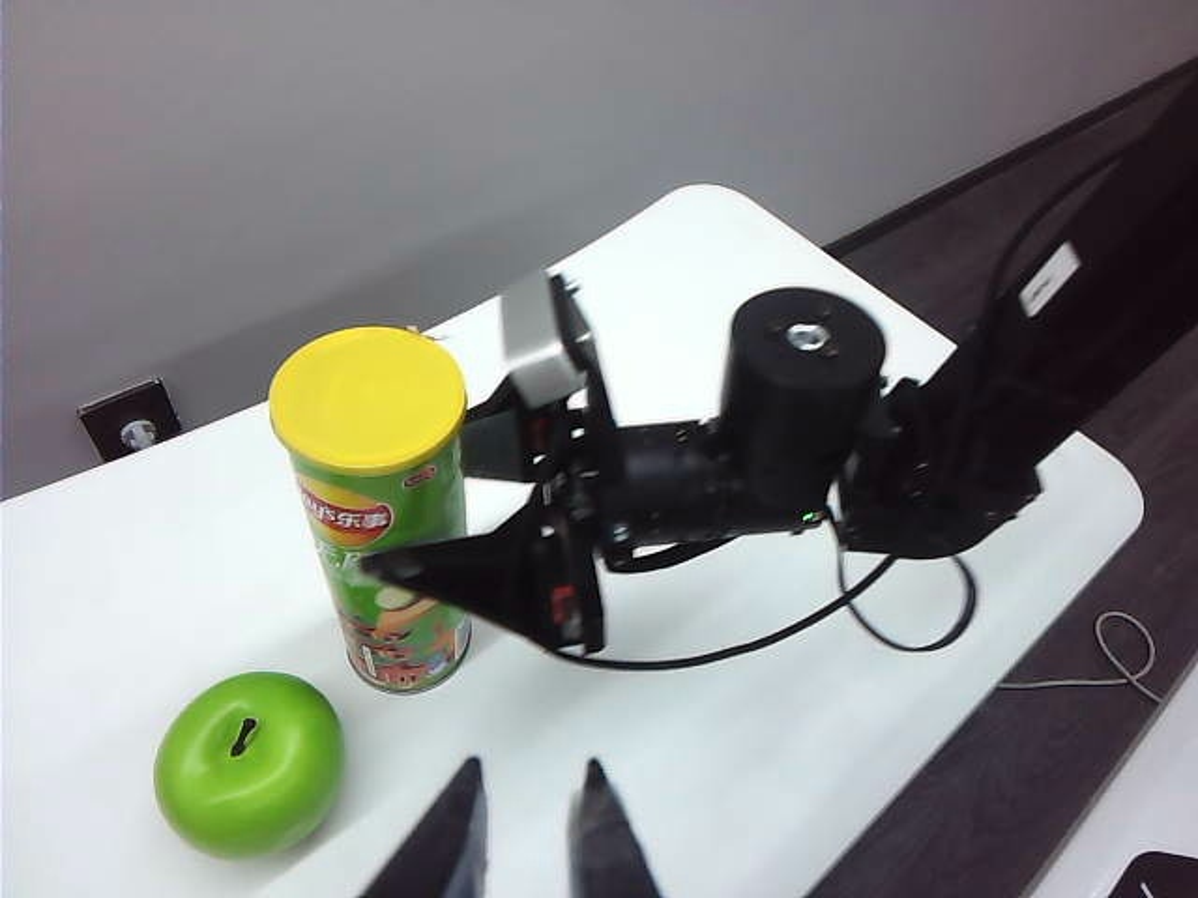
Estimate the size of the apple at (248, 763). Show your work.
True span ≈ 7.7 cm
Opposite edges: (248, 674), (248, 855)
Span in pixels = 855 - 674 = 181 px
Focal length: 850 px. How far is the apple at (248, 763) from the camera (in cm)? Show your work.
Depth = focal length * true span / span in pixels = 850 * 7.7 / 181 = 36.2 cm
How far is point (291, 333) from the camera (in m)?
1.014
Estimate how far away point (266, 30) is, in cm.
76.3
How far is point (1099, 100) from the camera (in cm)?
223.4
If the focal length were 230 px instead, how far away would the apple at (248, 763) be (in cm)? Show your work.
Depth = focal length * true span / span in pixels = 230 * 7.7 / 181 = 9.8 cm
